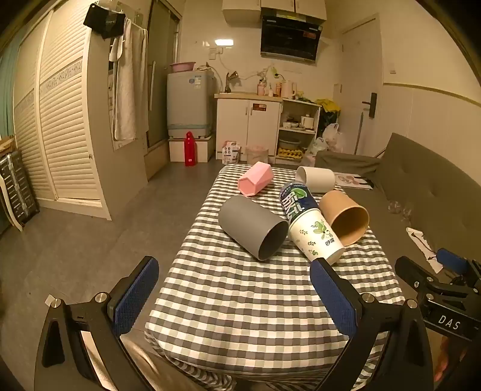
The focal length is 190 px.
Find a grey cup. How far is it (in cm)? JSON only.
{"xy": [252, 230], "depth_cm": 25.2}
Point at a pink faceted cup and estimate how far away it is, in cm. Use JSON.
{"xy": [255, 179], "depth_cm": 42.4}
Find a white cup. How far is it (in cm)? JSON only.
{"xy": [316, 179], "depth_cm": 44.1}
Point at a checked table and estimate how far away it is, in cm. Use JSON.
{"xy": [240, 301], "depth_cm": 21.3}
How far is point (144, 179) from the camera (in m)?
1.525
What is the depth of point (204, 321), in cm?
18.4
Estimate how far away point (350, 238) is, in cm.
30.8
